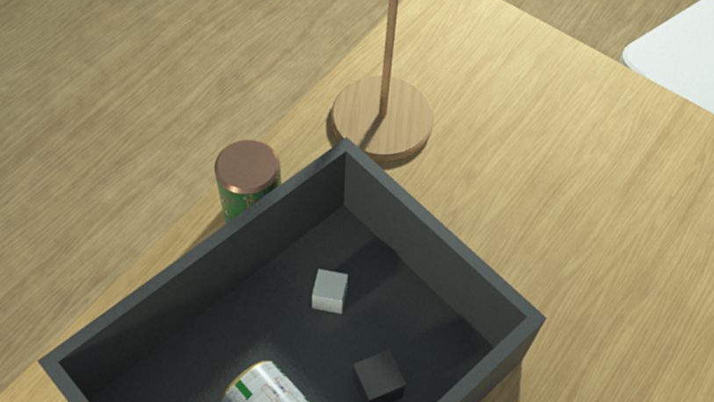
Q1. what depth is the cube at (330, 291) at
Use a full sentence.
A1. The cube at (330, 291) sits 922 millimetres from the camera.

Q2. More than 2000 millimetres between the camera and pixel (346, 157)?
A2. nope

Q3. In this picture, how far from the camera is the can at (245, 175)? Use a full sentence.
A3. The distance from the camera to the can at (245, 175) is 913 millimetres.

